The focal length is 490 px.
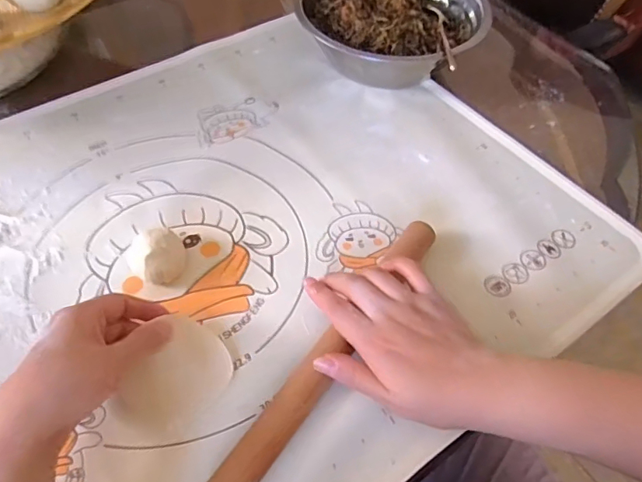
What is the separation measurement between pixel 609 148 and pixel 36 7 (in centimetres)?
54.6

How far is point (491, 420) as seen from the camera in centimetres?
29.7

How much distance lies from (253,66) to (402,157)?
0.21 m

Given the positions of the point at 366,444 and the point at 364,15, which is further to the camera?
the point at 364,15

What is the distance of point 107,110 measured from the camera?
0.51 meters

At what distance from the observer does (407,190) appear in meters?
0.46

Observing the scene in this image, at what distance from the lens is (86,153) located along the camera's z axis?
1.560ft

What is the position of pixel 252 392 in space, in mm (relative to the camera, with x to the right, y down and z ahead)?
(-49, 108, 347)

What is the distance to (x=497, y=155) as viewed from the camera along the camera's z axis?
49.3cm

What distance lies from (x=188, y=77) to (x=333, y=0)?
0.589ft

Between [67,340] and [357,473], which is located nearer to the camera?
[67,340]

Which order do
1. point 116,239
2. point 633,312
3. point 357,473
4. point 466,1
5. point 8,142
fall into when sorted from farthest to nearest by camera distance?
1. point 633,312
2. point 466,1
3. point 8,142
4. point 116,239
5. point 357,473

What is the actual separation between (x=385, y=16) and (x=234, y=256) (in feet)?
0.97

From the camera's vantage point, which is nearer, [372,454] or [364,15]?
[372,454]

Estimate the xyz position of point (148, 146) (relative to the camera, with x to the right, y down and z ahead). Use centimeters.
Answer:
(-17.2, -9.4, 48.5)

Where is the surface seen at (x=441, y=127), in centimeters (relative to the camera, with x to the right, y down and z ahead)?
(12.5, -11.9, 51.4)

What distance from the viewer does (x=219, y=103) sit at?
524 mm

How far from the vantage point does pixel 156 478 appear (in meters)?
0.31

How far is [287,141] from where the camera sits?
487 mm

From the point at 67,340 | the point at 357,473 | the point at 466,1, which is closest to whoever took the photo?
the point at 67,340

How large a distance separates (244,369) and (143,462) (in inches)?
3.45

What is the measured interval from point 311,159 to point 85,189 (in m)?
0.21

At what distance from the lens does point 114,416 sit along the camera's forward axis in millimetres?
333
